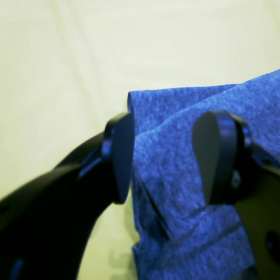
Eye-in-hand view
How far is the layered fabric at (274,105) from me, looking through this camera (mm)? Somewhere near 222 mm.
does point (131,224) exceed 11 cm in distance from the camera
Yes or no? yes
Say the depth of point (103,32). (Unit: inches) About 9.6 in from the camera.
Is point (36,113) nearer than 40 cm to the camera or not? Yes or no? yes
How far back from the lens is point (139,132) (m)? That's 0.225 m.
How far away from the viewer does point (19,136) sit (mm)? I'd say 222 mm.
